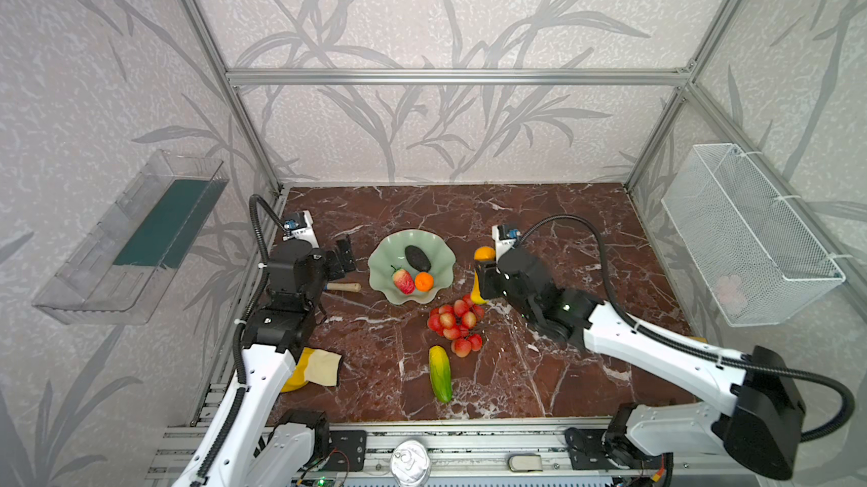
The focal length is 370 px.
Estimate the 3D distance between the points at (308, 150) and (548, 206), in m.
0.779
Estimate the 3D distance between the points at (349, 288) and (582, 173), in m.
0.848
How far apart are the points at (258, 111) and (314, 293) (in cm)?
68.5
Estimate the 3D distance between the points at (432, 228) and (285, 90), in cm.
56.1
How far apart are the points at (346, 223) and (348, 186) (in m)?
0.162
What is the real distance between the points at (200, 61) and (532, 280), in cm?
90.5
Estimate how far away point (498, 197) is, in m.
1.212
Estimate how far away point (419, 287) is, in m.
0.971
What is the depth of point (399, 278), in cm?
96.6
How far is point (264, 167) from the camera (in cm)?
116.9
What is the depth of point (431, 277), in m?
0.979
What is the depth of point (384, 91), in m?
1.019
